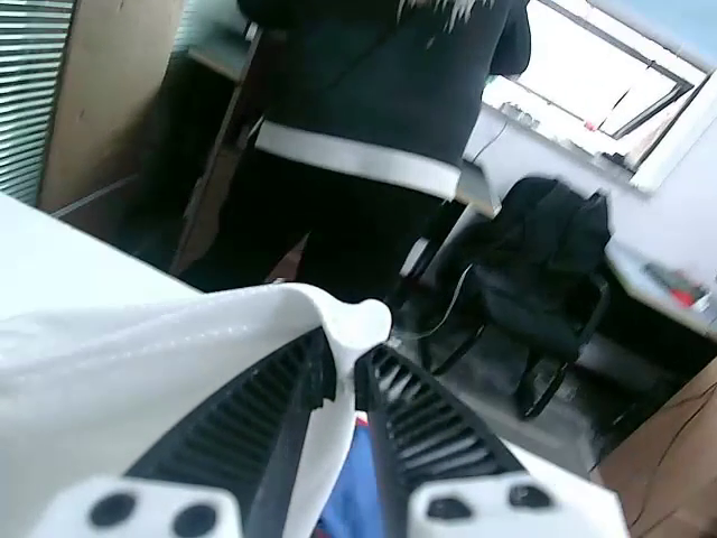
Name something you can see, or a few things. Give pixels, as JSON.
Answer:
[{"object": "white shirt", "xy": [136, 371]}]

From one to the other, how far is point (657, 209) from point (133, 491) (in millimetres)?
2715

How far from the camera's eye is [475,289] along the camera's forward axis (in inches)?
78.38

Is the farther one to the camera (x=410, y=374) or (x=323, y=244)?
(x=323, y=244)

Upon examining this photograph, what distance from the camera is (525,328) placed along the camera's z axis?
1795mm

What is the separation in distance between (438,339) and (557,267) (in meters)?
0.560

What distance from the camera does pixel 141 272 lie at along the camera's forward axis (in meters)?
0.582

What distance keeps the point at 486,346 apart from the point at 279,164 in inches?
61.17

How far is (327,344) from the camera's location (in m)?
0.130

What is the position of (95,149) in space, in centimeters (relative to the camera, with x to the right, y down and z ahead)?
(-78.2, -34.3, 145.4)

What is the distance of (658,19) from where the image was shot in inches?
82.81

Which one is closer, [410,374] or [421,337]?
[410,374]

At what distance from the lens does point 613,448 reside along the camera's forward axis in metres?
1.978

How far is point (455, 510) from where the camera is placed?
0.074m

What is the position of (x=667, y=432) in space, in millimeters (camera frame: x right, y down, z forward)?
(1042, 568, 1770)

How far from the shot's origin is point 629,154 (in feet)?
7.628

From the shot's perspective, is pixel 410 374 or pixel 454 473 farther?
pixel 410 374

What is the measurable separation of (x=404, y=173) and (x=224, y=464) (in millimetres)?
744
